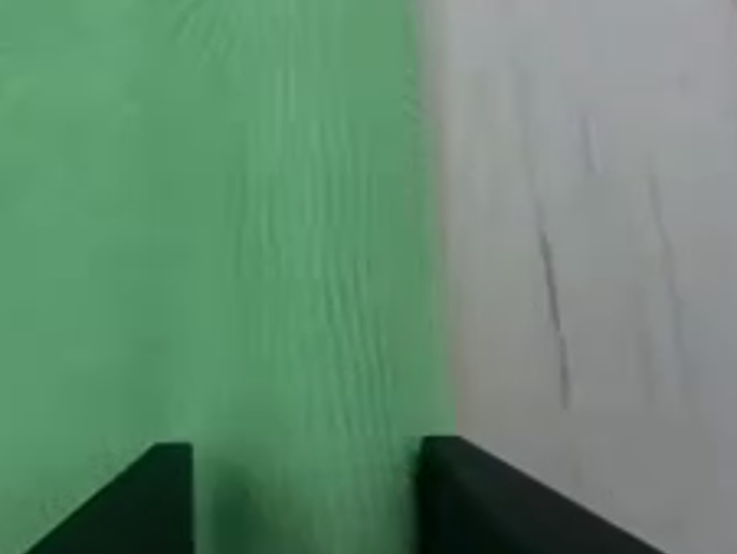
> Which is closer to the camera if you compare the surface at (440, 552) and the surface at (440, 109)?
surface at (440, 552)
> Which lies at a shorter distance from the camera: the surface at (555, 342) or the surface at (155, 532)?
surface at (155, 532)
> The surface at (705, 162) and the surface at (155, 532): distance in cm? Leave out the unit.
8.3
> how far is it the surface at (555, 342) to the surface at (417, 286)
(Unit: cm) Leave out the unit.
1.7
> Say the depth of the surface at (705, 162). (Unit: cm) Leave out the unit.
13.3
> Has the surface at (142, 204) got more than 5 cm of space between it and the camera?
Yep
